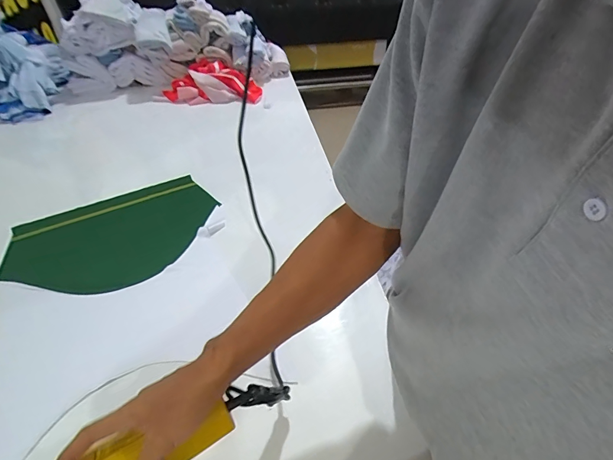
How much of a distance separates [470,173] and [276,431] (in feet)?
1.34

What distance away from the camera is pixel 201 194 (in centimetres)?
96.5

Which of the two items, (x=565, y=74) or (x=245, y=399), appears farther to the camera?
(x=245, y=399)

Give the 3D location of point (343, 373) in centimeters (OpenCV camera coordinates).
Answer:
(5.3, 20.7, 53.5)

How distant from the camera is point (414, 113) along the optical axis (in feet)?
0.93

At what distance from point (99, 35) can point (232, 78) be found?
16.68 inches

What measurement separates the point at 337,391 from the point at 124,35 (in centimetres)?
126.8

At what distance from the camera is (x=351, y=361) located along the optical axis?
542 millimetres

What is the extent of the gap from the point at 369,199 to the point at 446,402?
201 millimetres

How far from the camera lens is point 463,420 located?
1.048ft

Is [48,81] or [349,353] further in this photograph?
[48,81]

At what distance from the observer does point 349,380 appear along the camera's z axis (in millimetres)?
528

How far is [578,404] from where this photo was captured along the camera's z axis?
0.22 m

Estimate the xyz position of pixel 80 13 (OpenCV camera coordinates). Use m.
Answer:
(-0.673, -0.644, 1.111)

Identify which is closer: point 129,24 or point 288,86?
point 129,24

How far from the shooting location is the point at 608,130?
0.572 ft

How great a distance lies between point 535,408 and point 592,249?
0.412 ft

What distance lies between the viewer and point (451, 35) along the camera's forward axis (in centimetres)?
23.7

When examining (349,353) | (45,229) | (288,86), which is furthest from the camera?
(288,86)

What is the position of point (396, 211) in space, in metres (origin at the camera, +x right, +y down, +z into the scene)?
(0.089, -0.018, 0.368)

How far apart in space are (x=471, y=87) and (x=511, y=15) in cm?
4.4

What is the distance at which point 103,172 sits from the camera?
1.53 metres

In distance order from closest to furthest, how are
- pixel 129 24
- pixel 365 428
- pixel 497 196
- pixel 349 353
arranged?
pixel 497 196 < pixel 365 428 < pixel 349 353 < pixel 129 24
